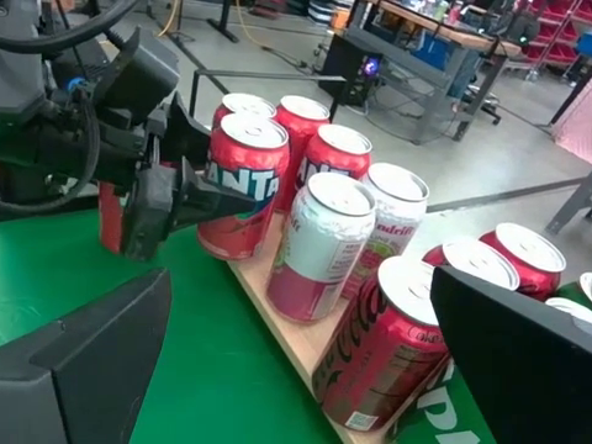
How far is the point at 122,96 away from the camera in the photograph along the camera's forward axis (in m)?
0.254

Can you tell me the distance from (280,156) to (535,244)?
213 mm

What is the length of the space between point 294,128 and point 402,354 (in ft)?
0.840

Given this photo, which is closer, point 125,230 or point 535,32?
point 125,230

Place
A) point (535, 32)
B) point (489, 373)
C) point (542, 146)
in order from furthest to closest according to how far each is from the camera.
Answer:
point (542, 146), point (535, 32), point (489, 373)

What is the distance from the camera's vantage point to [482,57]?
3.110 meters

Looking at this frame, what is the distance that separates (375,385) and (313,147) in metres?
0.218

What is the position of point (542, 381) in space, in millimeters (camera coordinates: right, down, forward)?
(44, 29, 74)

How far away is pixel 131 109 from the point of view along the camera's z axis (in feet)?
0.861

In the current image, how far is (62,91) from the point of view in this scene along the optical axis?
0.256 metres

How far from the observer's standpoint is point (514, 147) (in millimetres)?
3826

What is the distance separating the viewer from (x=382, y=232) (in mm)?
339

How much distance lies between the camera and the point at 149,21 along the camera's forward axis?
3.778 metres

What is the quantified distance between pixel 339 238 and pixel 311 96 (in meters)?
3.310

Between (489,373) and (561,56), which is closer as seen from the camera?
(489,373)

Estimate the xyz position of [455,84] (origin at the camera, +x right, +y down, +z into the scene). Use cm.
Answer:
(124.0, -107.0, 316.5)

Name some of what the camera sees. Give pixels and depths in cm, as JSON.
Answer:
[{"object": "shelf", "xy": [287, 323], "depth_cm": 35.0}, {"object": "Fanta can", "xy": [248, 185], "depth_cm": 31.1}]

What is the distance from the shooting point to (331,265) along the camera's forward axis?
307 mm
